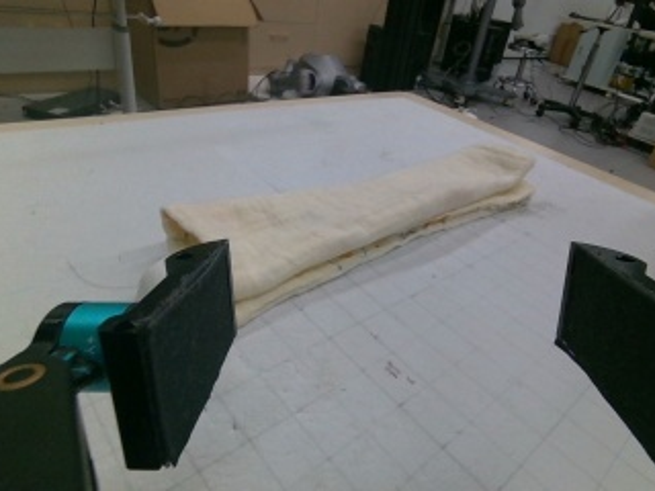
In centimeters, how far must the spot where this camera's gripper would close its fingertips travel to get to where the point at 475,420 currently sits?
11.0

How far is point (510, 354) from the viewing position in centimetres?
22.0

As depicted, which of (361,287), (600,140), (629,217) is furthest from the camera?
(600,140)

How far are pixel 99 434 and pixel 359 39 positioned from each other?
3.501 meters

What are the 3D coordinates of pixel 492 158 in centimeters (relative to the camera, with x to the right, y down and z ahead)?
(14.6, -7.7, 38.4)

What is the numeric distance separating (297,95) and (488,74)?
77.18 inches

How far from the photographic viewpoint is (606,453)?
179mm

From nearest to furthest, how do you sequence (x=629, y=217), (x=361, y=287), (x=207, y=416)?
1. (x=207, y=416)
2. (x=361, y=287)
3. (x=629, y=217)

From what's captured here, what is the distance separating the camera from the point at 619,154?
2800 millimetres

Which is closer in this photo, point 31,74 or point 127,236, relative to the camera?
point 127,236

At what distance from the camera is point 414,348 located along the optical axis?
21.6cm

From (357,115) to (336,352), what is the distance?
37.3 cm

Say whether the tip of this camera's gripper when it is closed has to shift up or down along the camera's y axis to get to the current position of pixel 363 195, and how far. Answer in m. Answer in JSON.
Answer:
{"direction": "up", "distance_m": 0.041}

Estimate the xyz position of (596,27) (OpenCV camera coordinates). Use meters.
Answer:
(2.182, -1.768, 3.444)

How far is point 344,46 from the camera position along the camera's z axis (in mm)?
3215

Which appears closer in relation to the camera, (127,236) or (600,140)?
(127,236)

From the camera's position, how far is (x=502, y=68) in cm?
397.0

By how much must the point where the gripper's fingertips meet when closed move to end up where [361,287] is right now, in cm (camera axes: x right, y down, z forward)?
(0.3, 1.6, 14.0)

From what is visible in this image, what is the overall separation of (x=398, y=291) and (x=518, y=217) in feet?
0.521

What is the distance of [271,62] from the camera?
2.946 m

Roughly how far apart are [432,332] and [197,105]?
8.124ft

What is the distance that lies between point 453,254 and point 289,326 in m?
0.131

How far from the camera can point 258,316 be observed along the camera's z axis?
224 millimetres

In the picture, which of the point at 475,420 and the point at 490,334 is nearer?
the point at 475,420

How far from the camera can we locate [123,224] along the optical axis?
277 mm

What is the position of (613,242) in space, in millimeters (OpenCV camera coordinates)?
(228, -2, 339)

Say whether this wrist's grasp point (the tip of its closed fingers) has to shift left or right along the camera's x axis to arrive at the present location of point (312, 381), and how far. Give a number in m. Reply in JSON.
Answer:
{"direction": "left", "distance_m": 0.023}
